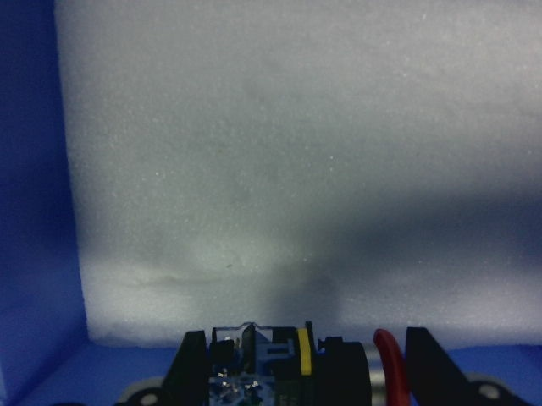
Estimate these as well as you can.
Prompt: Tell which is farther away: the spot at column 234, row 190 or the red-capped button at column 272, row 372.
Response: The spot at column 234, row 190, I'd say.

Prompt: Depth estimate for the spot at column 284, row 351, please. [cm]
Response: Its depth is about 13.9 centimeters.

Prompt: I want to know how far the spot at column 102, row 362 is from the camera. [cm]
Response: Maybe 18.5 centimeters.

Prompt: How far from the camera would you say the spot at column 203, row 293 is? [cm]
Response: Maybe 18.4 centimeters.

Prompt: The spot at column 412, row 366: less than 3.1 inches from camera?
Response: Nope

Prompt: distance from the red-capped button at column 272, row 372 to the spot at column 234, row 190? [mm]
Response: Roughly 74 millimeters in a straight line.

